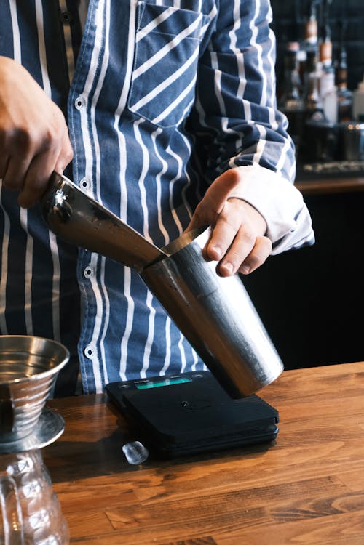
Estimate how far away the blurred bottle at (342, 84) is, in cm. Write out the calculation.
Edges: (341, 46), (346, 121)
Actual size ≈ 30.0 cm
Size in pixels = √((346 − 341)² + (121 − 46)²) = 75 px
Focal length ≈ 790 px
Depth = focal length × actual size / size in pixels = 790 × 30.0 / 75 = 316.0 cm
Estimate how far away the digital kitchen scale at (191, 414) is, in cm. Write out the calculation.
Edges: (128, 426), (273, 407)
Actual size ≈ 17.9 cm
Size in pixels = √((273 − 128)² + (426 − 407)²) = 146 px
Depth = focal length × actual size / size in pixels = 790 × 17.9 / 146 = 96.9 cm
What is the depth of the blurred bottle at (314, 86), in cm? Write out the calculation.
Edges: (309, 50), (316, 122)
Actual size ≈ 28.0 cm
Size in pixels = √((316 − 309)² + (122 − 50)²) = 72 px
Depth = focal length × actual size / size in pixels = 790 × 28.0 / 72 = 307.2 cm
